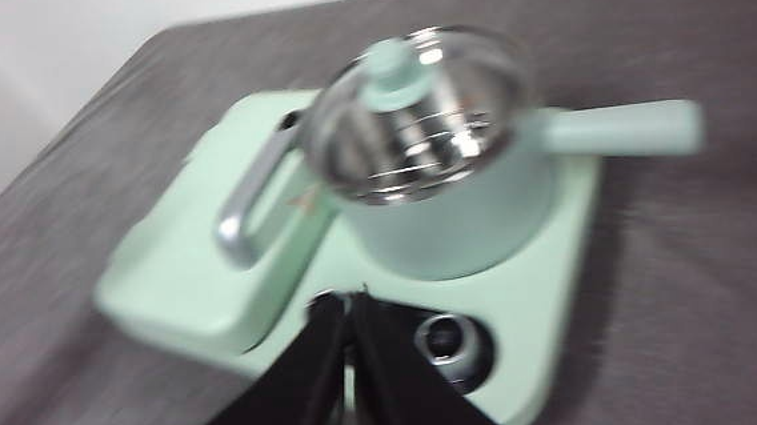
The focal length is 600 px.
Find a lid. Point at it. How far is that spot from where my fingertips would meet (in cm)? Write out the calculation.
Where the fingertips would meet: pixel (351, 315), depth ≈ 12.3 cm
Lid: pixel (423, 109), depth ≈ 36.8 cm
Ahead = object depth − fingertip depth = 36.8 − 12.3 = 24.5 cm
Right of the fingertips ≈ 4.6 cm
Down from the fingertips ≈ -6.7 cm
Total distance = √(ahead² + right² + down²) = √(24.5² + 4.6² + (-6.7)²) = 25.8 cm
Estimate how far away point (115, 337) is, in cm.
56.9
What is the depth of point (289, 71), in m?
0.794
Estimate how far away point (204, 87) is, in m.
0.864
